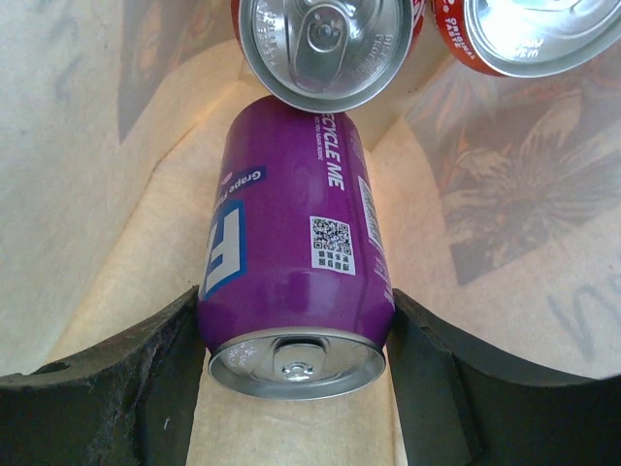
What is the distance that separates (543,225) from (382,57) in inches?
3.26

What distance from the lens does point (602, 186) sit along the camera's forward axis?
0.126 meters

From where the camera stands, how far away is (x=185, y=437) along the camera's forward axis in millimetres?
104

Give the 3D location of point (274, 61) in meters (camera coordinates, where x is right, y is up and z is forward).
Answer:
(-0.012, 0.059, 0.129)

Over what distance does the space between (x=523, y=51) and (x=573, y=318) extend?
3.35 inches

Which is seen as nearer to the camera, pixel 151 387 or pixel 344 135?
pixel 151 387

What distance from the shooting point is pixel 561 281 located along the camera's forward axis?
120mm

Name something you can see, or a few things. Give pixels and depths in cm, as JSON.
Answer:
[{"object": "purple can", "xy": [292, 258], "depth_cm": 10.5}]

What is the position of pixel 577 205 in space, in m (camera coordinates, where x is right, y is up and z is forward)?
(0.092, 0.011, 0.130)

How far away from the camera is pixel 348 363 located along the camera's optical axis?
0.116 metres

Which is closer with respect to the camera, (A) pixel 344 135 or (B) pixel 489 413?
(B) pixel 489 413

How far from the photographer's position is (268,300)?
0.330 ft

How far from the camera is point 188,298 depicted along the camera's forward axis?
120 mm

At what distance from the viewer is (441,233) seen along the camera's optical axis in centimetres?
17.8

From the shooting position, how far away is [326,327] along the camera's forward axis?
3.92 inches

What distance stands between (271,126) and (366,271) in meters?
0.067

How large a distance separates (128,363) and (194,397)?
0.046 meters

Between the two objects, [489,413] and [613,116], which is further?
[613,116]
